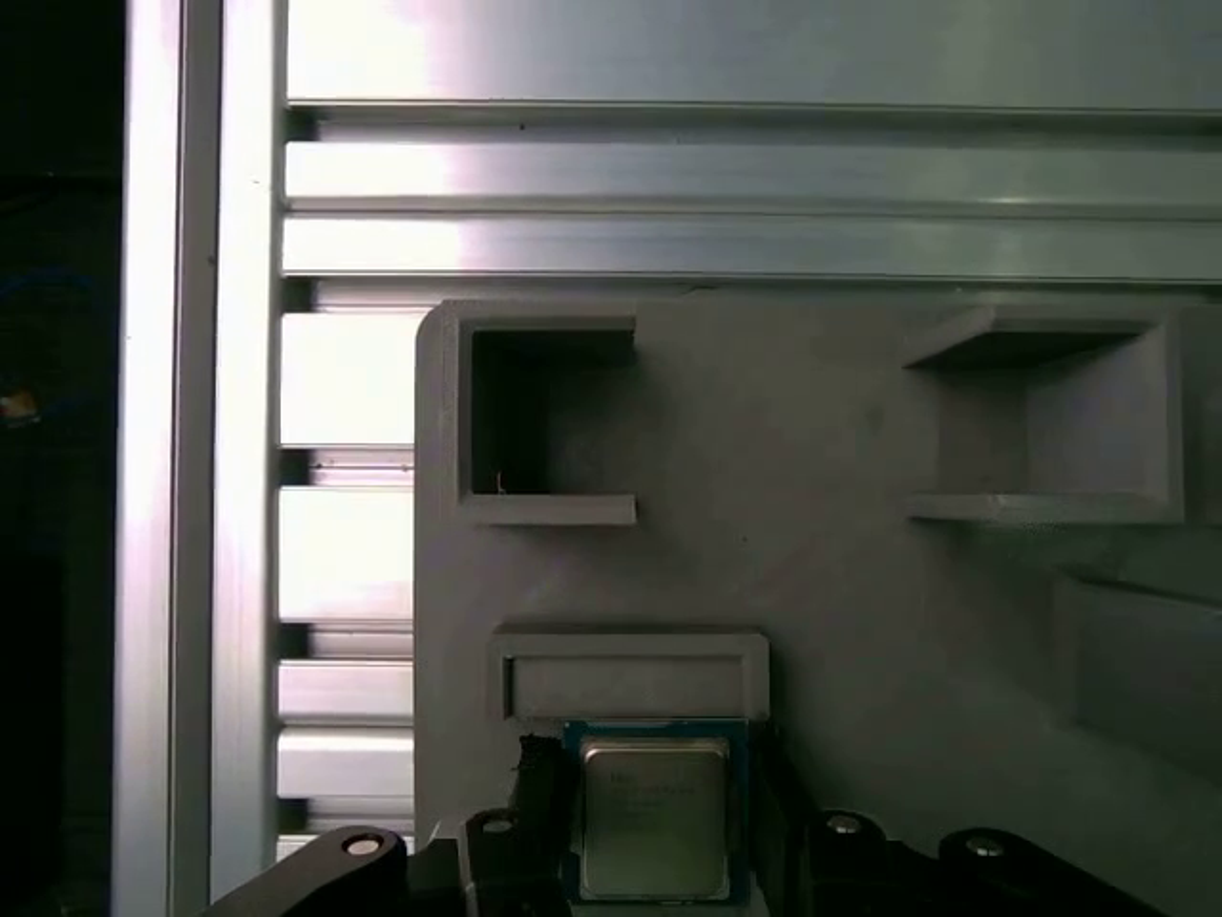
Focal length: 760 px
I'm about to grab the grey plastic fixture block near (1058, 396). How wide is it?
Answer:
4.7 centimeters.
